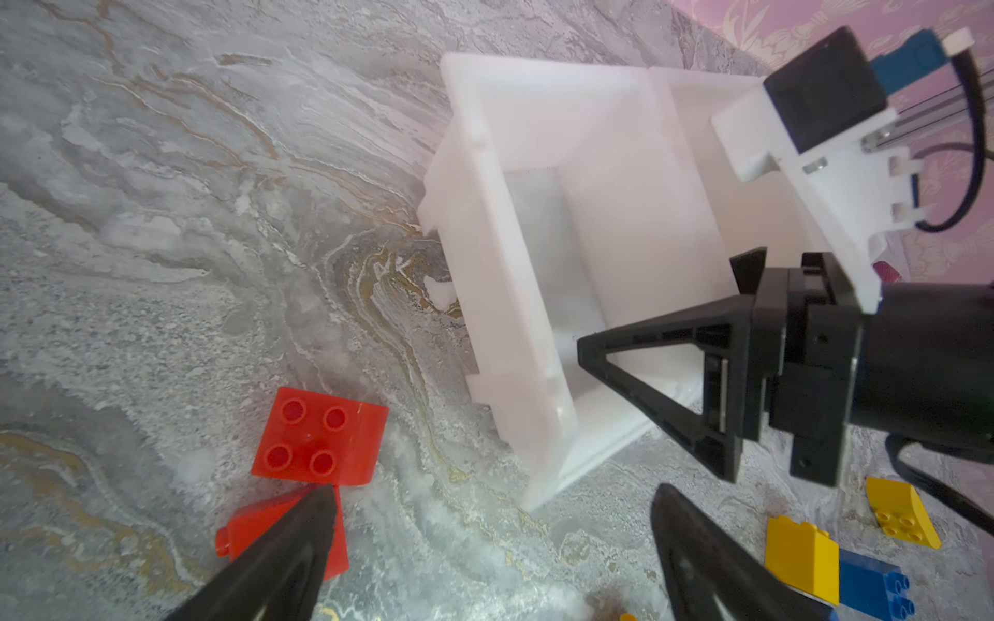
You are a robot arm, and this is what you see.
What's the camera's distance to the yellow lego at (802, 550)? I need it in cm.
Answer: Roughly 26.0 centimeters from the viewpoint.
What is the longest dimension of the small red square plastic brick at (322, 434)? I need it in cm.
Answer: I make the small red square plastic brick at (322, 434) about 4.7 centimeters.
The small red square plastic brick at (322, 434) — depth? I need it in cm.
Answer: Its depth is about 14.5 centimeters.
